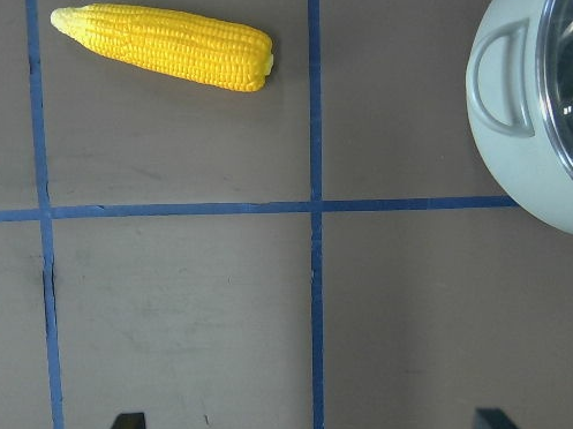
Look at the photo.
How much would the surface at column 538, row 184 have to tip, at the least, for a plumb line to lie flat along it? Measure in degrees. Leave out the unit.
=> 5
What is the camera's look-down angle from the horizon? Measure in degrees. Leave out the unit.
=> 85
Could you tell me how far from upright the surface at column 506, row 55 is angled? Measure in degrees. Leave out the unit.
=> 22
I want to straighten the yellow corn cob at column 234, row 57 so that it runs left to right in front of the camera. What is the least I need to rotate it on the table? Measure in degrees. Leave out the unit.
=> 13
